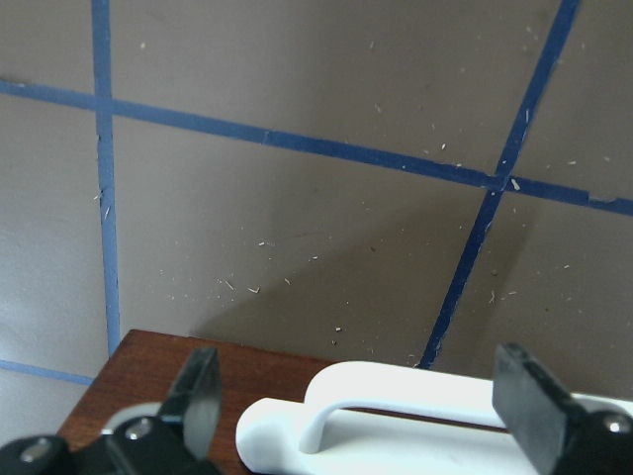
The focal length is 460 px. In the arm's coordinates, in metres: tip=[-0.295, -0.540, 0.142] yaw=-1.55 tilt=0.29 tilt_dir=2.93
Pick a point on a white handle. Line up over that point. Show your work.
White handle: at (366, 385)
Where the gripper would land: (362, 190)
Error right in the image ≈ 0.002 m
Error up in the image ≈ -0.025 m
Image right, in the arm's axes = (cos(yaw), sin(yaw)) = (cos(-1.55), sin(-1.55)) = (0.021, -1.000)
Image up, in the arm's axes = (-sin(yaw), cos(yaw)) = (1.000, 0.021)
Move = error right · image right + error up · image up = 0.002 · (0.021, -1.000) + (-0.025) · (1.000, 0.021) = (-0.025, -0.003) m
Target = tip + move = (-0.295, -0.540) + (-0.025, -0.003) = (-0.320, -0.543) m
Distance to move = √((-0.025)² + (-0.003)²) = 0.025 m
Lined up before moving (within 0.02 m)? 0.025 ≥ 0.02, so no
